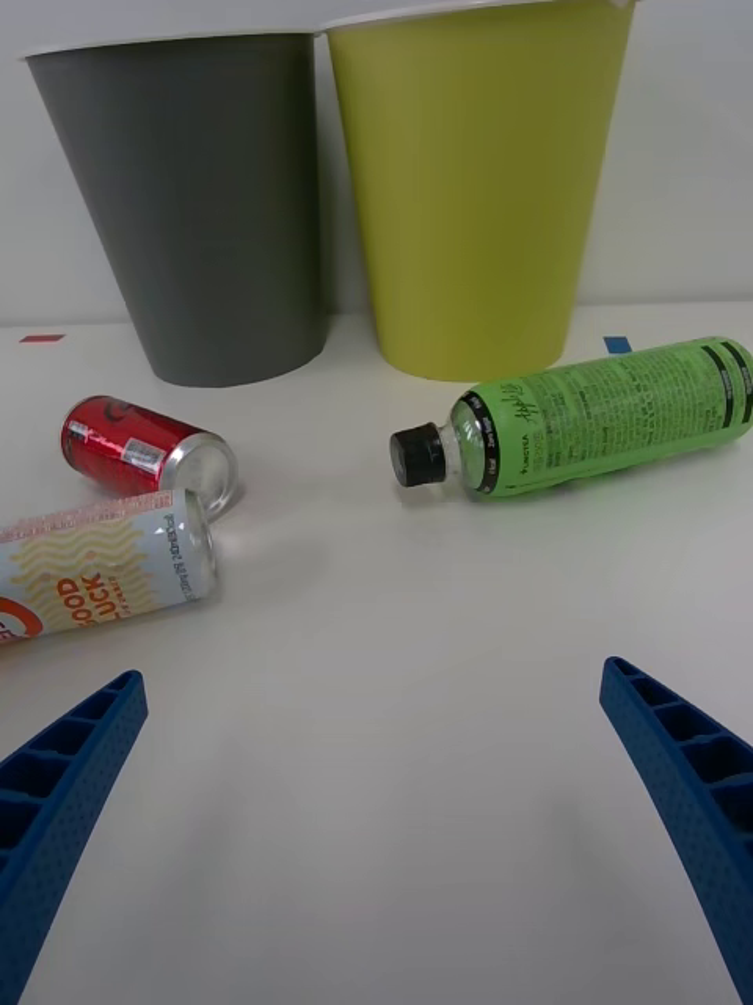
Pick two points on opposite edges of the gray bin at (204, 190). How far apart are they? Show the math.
True size ≈ 23.1 cm
Opposite edges: (169, 41), (192, 386)
Size in pixels = √((192 − 169)² + (386 − 41)²) = 346 px
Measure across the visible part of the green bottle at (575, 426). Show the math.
True size ≈ 6.0 cm
Opposite edges: (563, 368), (587, 477)
Size in pixels = √((587 − 563)² + (477 − 368)²) = 112 px
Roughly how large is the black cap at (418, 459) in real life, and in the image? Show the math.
True size ≈ 2.9 cm
Opposite edges: (411, 428), (424, 482)
Size in pixels = √((424 − 411)² + (482 − 428)²) = 56 px
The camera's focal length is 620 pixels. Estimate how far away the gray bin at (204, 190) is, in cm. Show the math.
Distance = focal length × true size / size in pixels = 620 × 23.1 / 346 = 41.4 cm
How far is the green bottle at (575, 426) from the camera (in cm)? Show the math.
Distance = focal length × true size / size in pixels = 620 × 6.0 / 112 = 33.2 cm
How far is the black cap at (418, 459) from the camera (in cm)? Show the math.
Distance = focal length × true size / size in pixels = 620 × 2.9 / 56 = 32.1 cm
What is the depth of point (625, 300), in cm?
59.6
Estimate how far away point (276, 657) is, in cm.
26.5
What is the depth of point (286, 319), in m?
0.495
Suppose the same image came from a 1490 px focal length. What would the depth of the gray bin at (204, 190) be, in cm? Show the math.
Distance = focal length × true size / size in pixels = 1490 × 23.1 / 346 = 99.5 cm
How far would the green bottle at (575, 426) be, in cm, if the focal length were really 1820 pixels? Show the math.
Distance = focal length × true size / size in pixels = 1820 × 6.0 / 112 = 97.5 cm
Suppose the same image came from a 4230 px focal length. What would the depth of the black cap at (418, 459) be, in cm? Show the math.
Distance = focal length × true size / size in pixels = 4230 × 2.9 / 56 = 219.1 cm
